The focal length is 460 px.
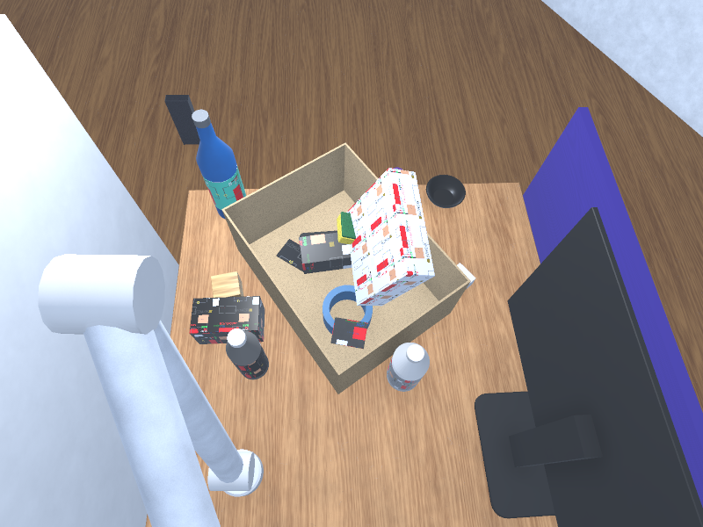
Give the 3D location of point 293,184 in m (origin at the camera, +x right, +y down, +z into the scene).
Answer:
(-0.125, -0.168, 0.982)

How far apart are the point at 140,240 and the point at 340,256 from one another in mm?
581

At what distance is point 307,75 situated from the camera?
2.61 m

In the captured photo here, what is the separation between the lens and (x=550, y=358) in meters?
0.76

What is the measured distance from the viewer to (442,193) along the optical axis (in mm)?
1138

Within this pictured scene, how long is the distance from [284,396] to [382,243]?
36.4 centimetres

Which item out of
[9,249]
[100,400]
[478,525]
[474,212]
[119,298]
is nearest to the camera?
[119,298]

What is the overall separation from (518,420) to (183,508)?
729 mm

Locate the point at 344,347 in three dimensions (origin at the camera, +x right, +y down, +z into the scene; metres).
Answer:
(-0.014, 0.175, 0.958)

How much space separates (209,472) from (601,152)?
923 mm

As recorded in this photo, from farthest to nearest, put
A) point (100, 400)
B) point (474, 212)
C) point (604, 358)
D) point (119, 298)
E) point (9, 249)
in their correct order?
point (474, 212), point (100, 400), point (9, 249), point (604, 358), point (119, 298)

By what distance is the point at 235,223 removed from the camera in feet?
3.16

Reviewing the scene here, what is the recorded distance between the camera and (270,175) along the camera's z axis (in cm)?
228.9

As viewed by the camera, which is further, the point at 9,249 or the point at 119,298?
the point at 9,249

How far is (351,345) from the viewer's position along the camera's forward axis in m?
0.90

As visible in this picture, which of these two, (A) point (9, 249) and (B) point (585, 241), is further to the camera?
(A) point (9, 249)

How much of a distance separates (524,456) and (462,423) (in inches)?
4.97

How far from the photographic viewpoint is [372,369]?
935mm

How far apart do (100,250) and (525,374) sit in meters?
0.91

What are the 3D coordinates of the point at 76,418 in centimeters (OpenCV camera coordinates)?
(-52.5, 29.6, 87.7)

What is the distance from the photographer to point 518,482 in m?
0.85

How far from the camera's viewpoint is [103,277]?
1.040ft
